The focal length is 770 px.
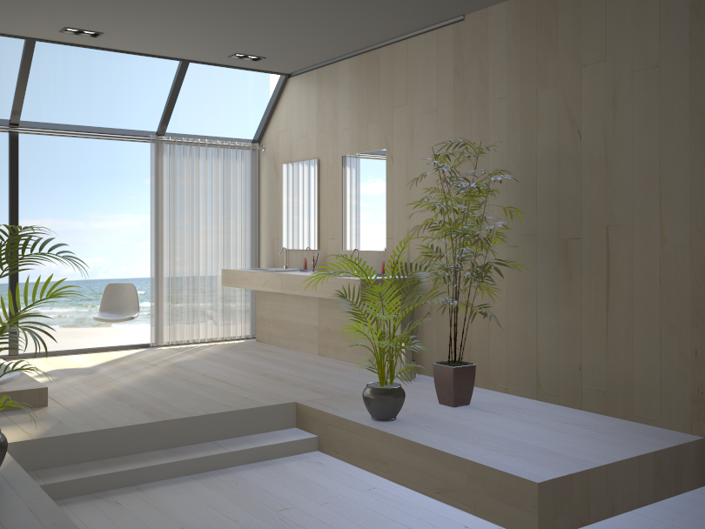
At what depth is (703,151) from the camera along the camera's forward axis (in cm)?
422

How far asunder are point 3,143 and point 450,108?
43.6ft

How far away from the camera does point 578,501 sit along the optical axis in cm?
365

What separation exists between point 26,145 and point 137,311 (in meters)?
11.0

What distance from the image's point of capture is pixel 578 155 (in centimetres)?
490

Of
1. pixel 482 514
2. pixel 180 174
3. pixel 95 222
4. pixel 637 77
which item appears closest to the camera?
pixel 482 514

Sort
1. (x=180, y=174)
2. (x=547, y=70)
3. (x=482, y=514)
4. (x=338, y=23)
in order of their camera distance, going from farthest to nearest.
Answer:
(x=180, y=174) → (x=338, y=23) → (x=547, y=70) → (x=482, y=514)

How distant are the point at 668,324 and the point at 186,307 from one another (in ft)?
15.8

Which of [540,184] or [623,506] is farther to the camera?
[540,184]

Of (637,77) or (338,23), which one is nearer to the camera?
(637,77)

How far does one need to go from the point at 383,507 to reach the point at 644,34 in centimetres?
306

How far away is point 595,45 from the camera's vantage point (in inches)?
188

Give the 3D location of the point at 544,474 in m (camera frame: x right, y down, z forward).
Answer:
(0.88, 0.97, 3.60)

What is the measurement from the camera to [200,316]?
7893mm

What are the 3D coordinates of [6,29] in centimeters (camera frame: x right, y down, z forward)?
(-275, -187, 603)

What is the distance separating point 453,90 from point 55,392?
3.65m

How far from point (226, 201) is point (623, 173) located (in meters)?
4.48

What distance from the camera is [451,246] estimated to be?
5.32 m

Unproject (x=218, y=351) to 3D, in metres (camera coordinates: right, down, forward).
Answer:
(-1.29, 0.83, 7.46)

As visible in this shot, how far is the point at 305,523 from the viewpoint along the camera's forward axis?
12.2 ft

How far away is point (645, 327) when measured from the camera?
4549 mm

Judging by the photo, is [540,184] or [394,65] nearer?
[540,184]

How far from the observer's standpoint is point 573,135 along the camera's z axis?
16.2 feet
